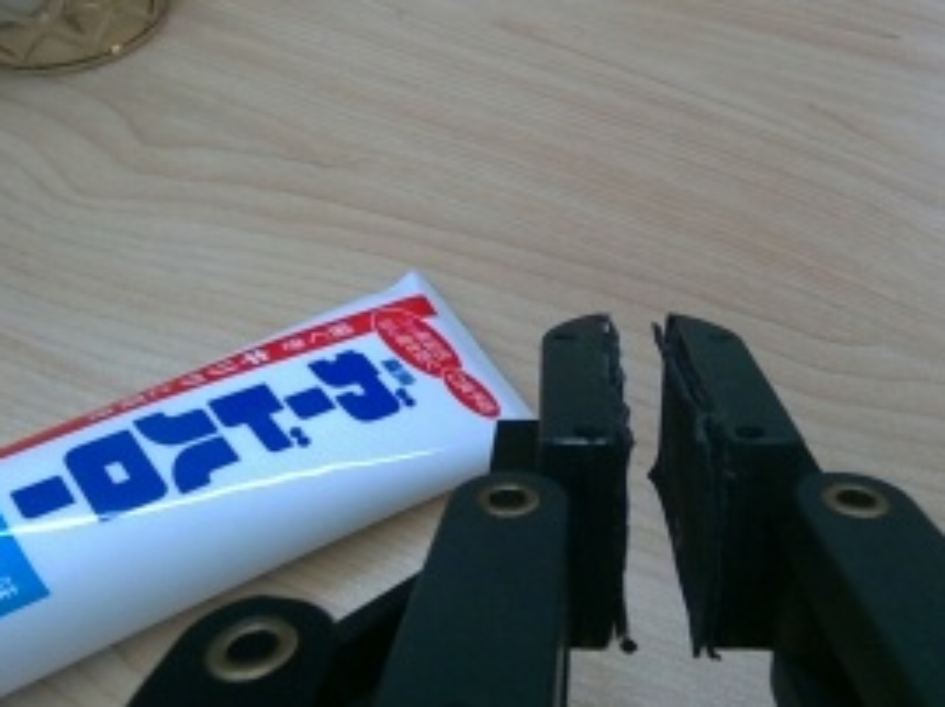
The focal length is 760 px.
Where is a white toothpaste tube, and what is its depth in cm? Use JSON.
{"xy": [5, 565], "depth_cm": 12.5}
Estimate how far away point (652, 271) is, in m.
0.21
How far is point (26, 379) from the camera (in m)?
0.18
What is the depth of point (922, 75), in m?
0.28
